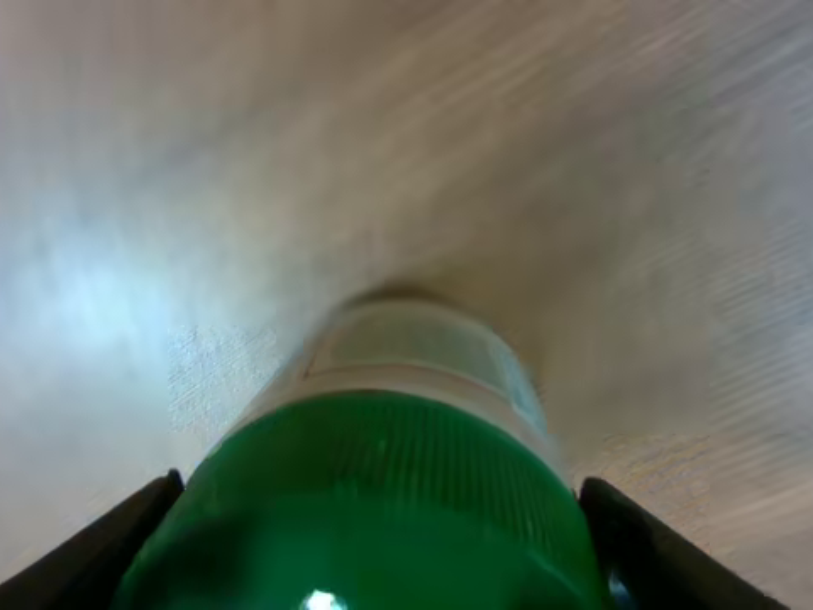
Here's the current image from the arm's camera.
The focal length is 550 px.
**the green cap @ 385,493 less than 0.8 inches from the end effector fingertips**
No.

